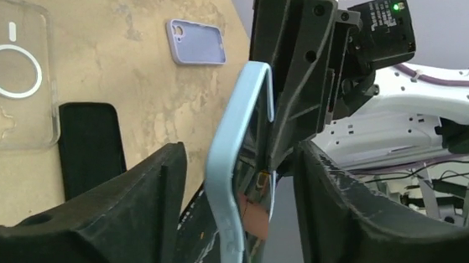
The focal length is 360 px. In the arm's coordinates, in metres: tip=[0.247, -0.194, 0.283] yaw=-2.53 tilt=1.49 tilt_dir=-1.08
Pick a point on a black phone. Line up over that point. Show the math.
Black phone: pixel (92, 158)
Going straight down, the gripper lands at: (240, 148)
Gap right in the image: about 0.113 m (measured in the arm's xy plane; from this camera angle, the point appears left of the landing spot)
Gap up in the image: about 0.094 m (measured in the arm's xy plane; from this camera angle, the point appears below the landing spot)
Image right, in the arm's axes = (cos(yaw), sin(yaw)) = (cos(-2.53), sin(-2.53)) = (-0.819, -0.574)
Image up, in the arm's axes = (-sin(yaw), cos(yaw)) = (0.574, -0.819)
Move = gap right * image right + gap up * image up = 0.113 * (-0.819, -0.574) + 0.094 * (0.574, -0.819) = (-0.039, -0.142) m
New position = tip + move = (0.247, -0.194) + (-0.039, -0.142) = (0.208, -0.336) m
Length of the move = sqrt((-0.039)^2 + (-0.142)^2) = 0.147 m
Lined up to begin with (within 0.02 m)? 0.147 >= 0.02, so no
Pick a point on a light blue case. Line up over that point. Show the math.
Light blue case: pixel (255, 74)
Going straight down, the gripper lands at: (240, 148)
Gap right in the image: about 0.004 m
Gap up in the image: about 0.039 m
Image right, in the arm's axes = (cos(yaw), sin(yaw)) = (cos(-2.53), sin(-2.53)) = (-0.819, -0.574)
Image up, in the arm's axes = (-sin(yaw), cos(yaw)) = (0.574, -0.819)
Move = gap right * image right + gap up * image up = 0.004 * (-0.819, -0.574) + 0.039 * (0.574, -0.819) = (0.019, -0.034) m
New position = tip + move = (0.247, -0.194) + (0.019, -0.034) = (0.266, -0.228) m
Length of the move = sqrt(0.019^2 + (-0.034)^2) = 0.039 m
Lined up to begin with (within 0.02 m)? 0.039 >= 0.02, so no
